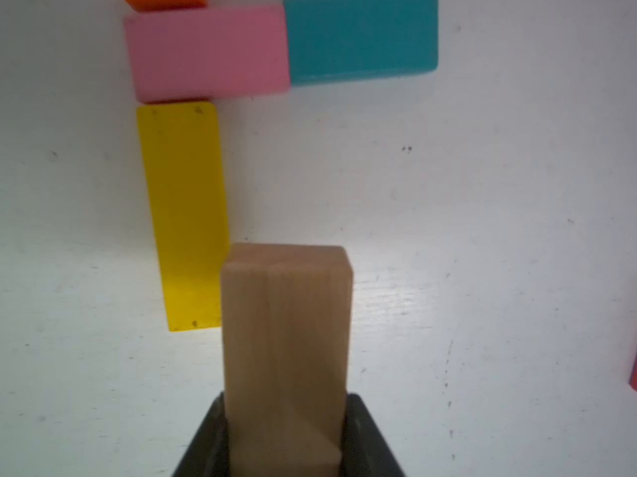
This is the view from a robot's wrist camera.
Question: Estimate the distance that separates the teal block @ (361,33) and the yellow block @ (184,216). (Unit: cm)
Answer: roughly 9.6 cm

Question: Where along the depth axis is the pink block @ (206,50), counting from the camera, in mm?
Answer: It's roughly 124 mm from the lens.

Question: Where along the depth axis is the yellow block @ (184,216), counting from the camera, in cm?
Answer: It's roughly 13.6 cm from the lens.

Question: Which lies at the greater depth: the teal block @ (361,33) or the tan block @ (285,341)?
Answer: That would be the teal block.

